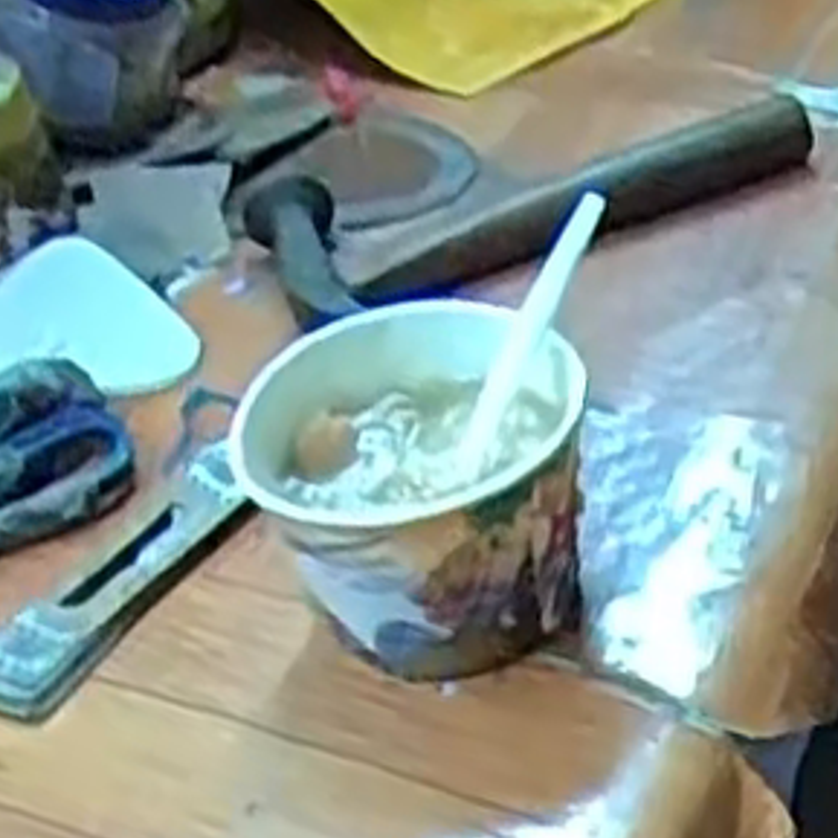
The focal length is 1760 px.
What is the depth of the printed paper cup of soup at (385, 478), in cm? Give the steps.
Endpoints: (409, 301), (409, 679)
Actual size ≈ 11.2 cm
Apparent size = 679 - 301 = 378 px
Depth = focal length × actual size / apparent size = 1760 × 11.2 / 378 = 52.1 cm
